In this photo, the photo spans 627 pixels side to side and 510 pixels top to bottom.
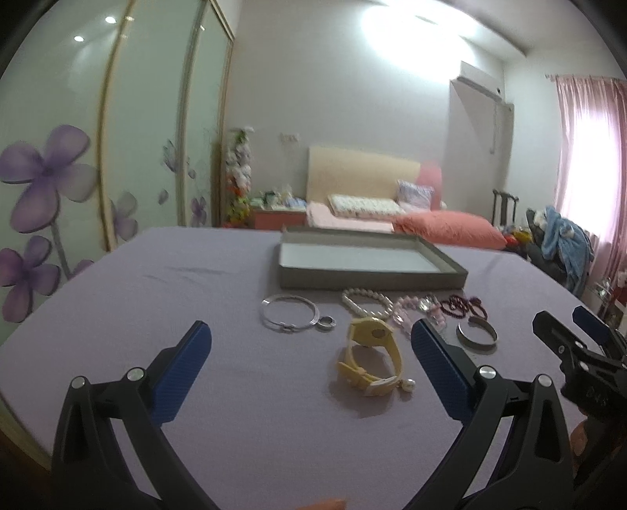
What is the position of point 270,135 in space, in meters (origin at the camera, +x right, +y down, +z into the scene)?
(-0.407, -1.171, 2.102)

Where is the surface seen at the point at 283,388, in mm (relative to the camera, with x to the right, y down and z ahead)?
(-25, 113, 184)

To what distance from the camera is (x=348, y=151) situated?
217.7 cm

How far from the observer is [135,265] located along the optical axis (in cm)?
35.0

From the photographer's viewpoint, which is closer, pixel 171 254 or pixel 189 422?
pixel 189 422

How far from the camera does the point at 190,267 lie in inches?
14.47

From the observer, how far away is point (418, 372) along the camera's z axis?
0.20 metres

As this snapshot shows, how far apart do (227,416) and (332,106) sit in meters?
2.48

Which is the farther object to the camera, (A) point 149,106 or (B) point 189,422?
(A) point 149,106

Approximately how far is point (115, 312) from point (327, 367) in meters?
0.27

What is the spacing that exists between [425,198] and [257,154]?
1760 millimetres

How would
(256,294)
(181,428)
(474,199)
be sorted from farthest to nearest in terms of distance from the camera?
(474,199)
(256,294)
(181,428)

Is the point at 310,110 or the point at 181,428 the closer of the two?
the point at 181,428

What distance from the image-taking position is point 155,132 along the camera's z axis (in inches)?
38.32

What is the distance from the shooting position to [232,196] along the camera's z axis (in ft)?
7.04

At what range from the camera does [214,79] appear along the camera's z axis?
153.3 cm

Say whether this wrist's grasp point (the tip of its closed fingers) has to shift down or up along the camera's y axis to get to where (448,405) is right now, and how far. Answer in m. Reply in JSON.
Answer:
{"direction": "down", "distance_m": 0.019}

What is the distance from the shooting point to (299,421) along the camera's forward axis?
0.504ft

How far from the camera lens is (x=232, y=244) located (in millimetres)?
476

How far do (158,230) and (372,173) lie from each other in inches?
83.92

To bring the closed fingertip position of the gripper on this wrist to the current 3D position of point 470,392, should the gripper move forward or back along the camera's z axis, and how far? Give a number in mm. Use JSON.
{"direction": "back", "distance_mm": 75}

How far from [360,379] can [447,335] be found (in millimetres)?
151

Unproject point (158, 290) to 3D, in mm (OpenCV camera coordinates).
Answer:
(-222, 49, 294)

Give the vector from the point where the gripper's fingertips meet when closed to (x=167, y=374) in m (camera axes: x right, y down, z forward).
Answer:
(-0.049, 0.005, -0.068)

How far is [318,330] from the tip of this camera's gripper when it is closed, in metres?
0.14

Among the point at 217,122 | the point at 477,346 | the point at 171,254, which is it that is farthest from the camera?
the point at 217,122

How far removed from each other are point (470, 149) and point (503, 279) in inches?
106.34
